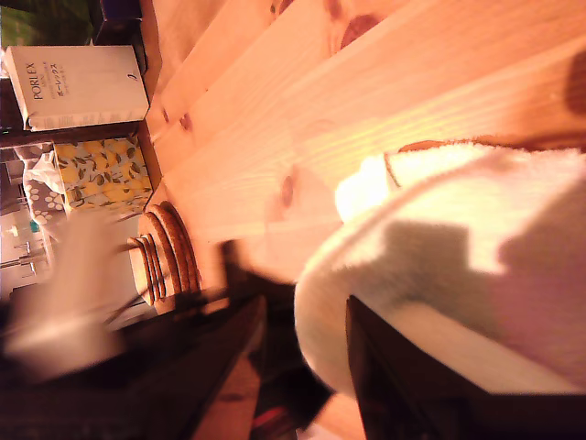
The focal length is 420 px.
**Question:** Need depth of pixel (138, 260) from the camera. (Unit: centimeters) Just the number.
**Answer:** 66.6

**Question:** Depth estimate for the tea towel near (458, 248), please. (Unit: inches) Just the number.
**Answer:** 7.7

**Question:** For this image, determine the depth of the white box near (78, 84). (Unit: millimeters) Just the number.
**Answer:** 567

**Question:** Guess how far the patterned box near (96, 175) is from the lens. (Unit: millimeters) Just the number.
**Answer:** 657

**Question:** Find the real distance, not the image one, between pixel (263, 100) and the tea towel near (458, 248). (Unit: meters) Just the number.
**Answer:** 0.207

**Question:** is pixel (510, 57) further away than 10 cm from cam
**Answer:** Yes

